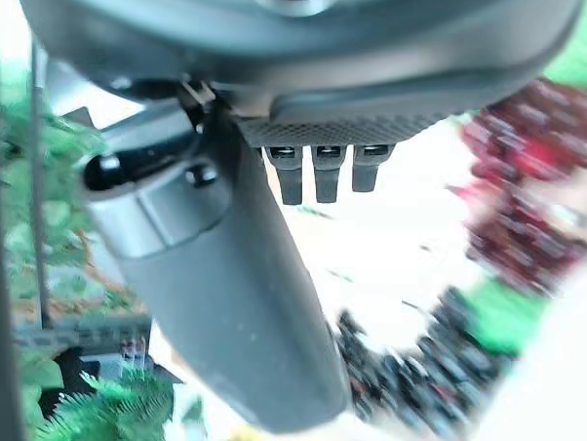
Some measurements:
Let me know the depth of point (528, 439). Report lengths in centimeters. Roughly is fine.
22 cm
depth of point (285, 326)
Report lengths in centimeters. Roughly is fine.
7 cm
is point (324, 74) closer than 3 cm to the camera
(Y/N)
N
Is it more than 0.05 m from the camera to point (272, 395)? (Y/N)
Y
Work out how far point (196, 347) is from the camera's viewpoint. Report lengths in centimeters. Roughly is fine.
7 cm
